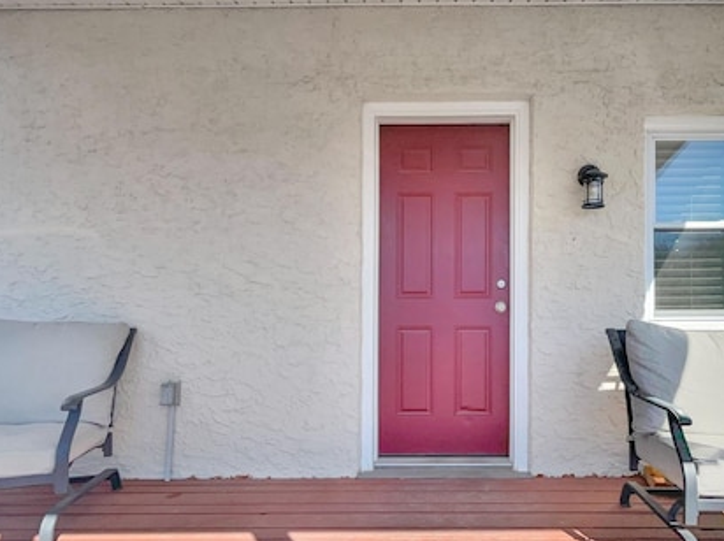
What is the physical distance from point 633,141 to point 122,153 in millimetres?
3035

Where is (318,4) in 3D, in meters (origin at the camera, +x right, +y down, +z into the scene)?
(-0.23, -1.55, 3.19)

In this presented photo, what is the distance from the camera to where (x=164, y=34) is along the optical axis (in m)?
3.33

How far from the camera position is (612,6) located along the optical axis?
3027mm

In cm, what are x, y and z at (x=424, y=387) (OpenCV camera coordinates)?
(40, 73, 322)

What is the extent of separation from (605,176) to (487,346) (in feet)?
3.99

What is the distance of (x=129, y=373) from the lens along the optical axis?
3.24 metres

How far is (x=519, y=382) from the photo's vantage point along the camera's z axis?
303 cm

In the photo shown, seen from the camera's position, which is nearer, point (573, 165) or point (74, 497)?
point (74, 497)

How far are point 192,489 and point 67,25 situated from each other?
2.84m

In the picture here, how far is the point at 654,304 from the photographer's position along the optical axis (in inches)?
121

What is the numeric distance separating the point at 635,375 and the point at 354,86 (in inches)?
88.5

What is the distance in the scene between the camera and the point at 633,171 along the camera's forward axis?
297cm

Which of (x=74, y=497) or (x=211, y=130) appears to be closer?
(x=74, y=497)

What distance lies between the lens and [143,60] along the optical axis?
333 cm

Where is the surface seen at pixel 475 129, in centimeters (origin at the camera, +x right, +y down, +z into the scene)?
(72, -88, 326)

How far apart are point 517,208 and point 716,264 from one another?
4.28ft

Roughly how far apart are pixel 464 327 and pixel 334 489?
1213 mm

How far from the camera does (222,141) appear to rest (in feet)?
10.7

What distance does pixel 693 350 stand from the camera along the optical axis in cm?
249
